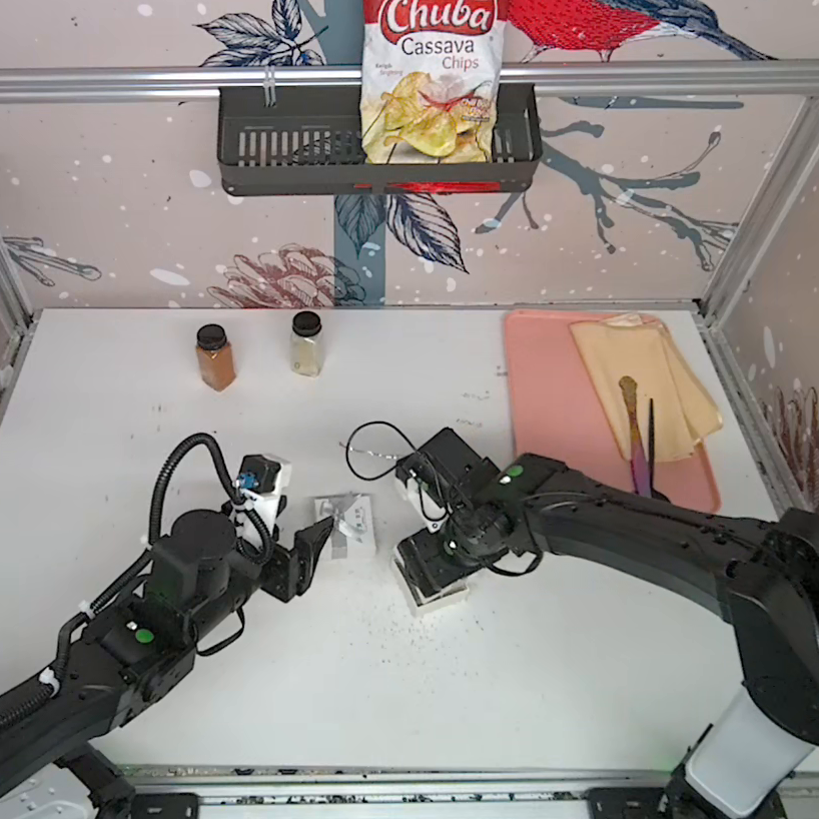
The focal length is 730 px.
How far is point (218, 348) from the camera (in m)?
1.07
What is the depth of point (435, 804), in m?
0.77
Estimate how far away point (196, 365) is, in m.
1.11
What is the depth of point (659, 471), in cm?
102.4
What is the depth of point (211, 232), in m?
1.17
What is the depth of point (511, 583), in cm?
91.5
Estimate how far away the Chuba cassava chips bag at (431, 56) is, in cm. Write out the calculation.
Edge pixels: (362, 56), (500, 56)
Actual span ≈ 16.2 cm
Span in the image = 500 - 362 = 138 px
Distance from the camera = focal length · actual span / span in the image = 730 · 16.2 / 138 = 85.7 cm
